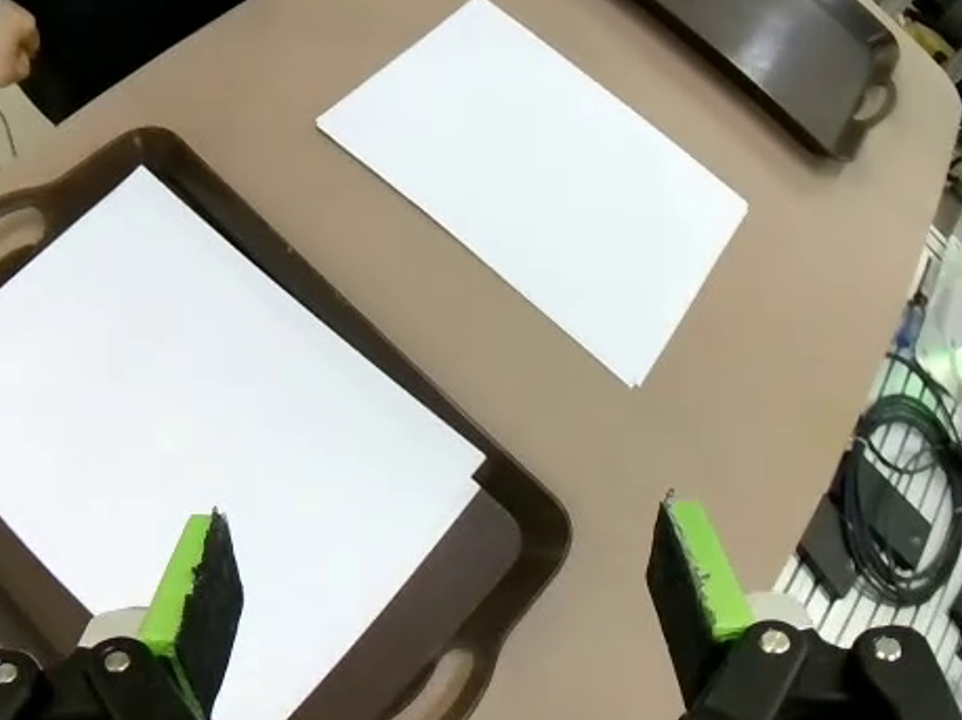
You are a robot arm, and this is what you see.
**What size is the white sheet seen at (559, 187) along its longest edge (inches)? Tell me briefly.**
At its longest, the white sheet seen at (559, 187) measures roughly 11.7 in.

